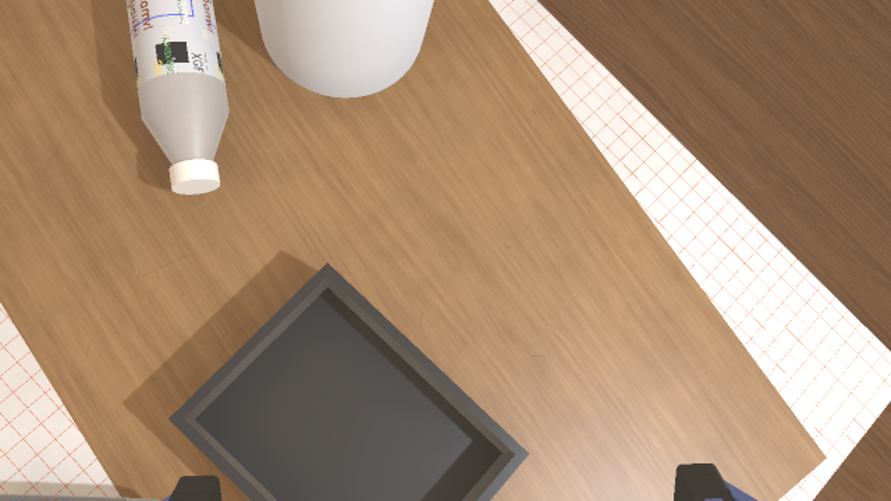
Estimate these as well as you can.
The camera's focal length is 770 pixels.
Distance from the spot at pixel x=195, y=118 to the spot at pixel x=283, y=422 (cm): 20.0 cm
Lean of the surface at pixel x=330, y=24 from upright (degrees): 0°
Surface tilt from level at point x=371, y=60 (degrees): 89°
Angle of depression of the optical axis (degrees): 74°
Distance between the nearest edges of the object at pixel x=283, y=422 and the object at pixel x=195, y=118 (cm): 8.8 cm
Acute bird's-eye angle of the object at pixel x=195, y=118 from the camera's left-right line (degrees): 79°
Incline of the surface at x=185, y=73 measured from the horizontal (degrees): 14°
